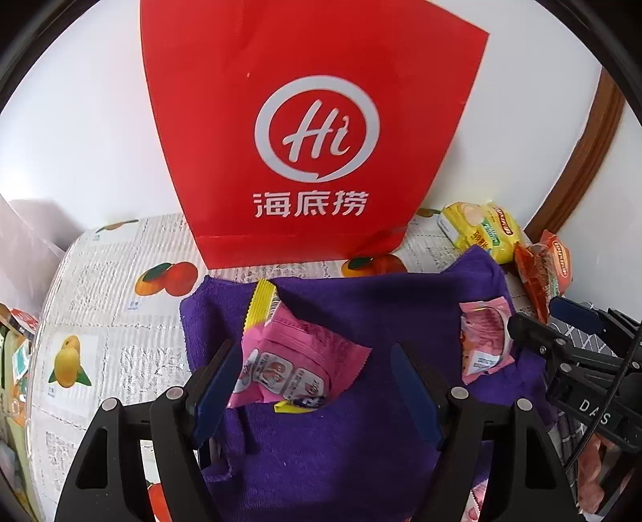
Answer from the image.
The estimated depth of the spot at (456, 394) from the camera is 6.9 cm.
Of the two, the spot at (241, 94) and the spot at (148, 235), the farther is the spot at (148, 235).
In the real scene, the spot at (456, 394) and the spot at (202, 259) are separated by 25.2 cm, point to point.
Of the two, the spot at (525, 240) and the spot at (202, 259), the farther is the spot at (525, 240).
